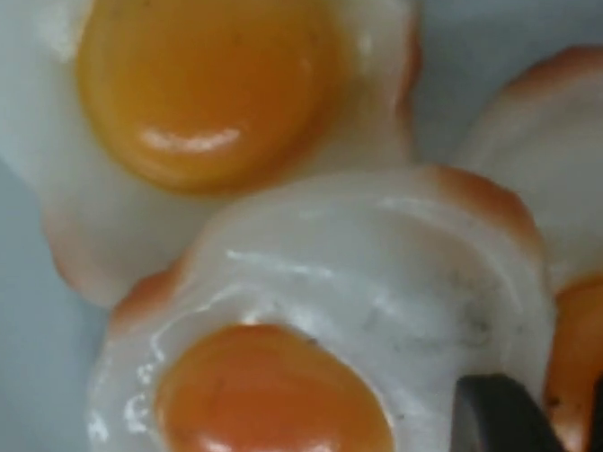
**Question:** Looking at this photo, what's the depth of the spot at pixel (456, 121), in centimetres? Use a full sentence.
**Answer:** The depth of the spot at pixel (456, 121) is 12.6cm.

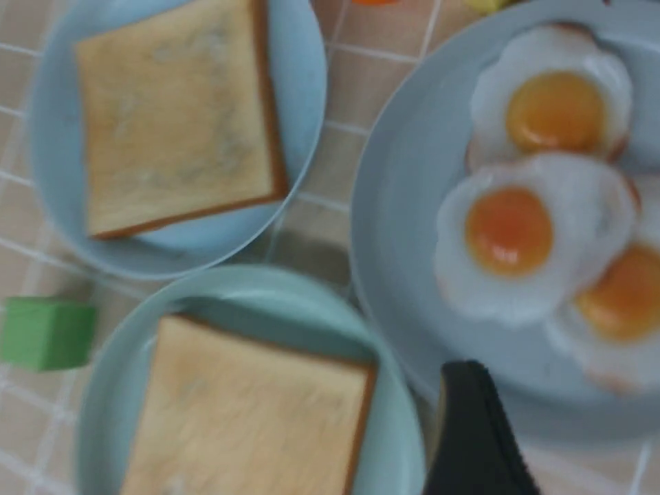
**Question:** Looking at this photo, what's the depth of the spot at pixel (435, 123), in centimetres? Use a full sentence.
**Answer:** The depth of the spot at pixel (435, 123) is 30.0cm.

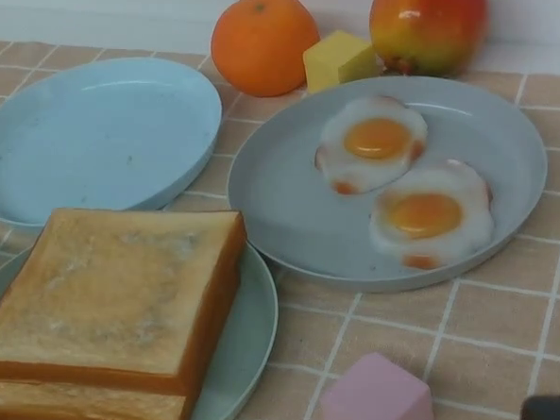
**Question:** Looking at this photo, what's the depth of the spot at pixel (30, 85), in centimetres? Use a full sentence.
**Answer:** The depth of the spot at pixel (30, 85) is 66.3cm.

